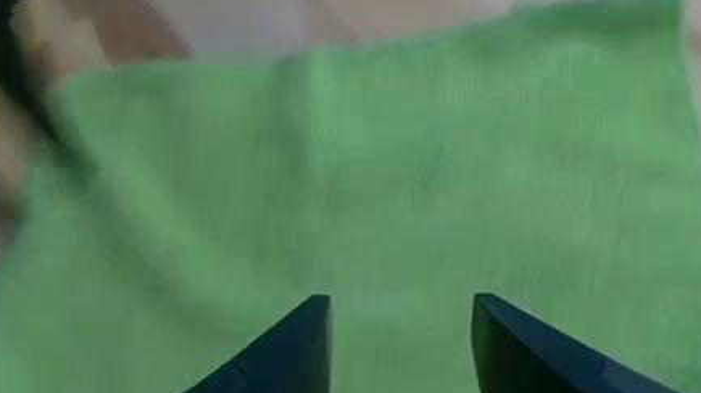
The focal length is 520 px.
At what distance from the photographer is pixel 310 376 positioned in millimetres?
78

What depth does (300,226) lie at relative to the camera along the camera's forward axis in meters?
0.215

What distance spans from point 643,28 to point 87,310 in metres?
0.266

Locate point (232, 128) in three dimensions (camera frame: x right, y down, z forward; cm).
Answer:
(-5.5, -3.2, 24.9)

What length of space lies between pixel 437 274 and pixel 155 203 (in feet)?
0.429

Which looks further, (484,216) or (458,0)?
(458,0)

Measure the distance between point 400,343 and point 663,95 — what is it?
144mm

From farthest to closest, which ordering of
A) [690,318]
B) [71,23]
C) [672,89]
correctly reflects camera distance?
[71,23] > [672,89] > [690,318]

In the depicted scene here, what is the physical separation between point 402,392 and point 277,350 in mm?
111

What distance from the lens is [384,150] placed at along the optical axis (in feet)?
0.737

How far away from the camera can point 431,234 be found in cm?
20.1

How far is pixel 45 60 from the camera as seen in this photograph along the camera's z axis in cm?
30.3

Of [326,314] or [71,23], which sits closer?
[326,314]

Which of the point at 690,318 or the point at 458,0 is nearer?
the point at 690,318

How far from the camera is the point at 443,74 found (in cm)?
23.8

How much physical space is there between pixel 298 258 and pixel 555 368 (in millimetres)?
147

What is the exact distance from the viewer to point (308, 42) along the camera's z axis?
266mm

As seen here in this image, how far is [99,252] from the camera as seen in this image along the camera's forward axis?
0.757 ft

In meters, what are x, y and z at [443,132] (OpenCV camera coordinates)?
(0.039, -0.027, 0.222)

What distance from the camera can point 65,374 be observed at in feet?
0.674

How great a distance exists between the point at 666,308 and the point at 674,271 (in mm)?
14

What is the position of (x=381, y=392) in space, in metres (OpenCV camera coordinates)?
(0.011, 0.068, 0.177)

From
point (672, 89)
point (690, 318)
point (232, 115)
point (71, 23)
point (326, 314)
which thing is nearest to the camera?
point (326, 314)
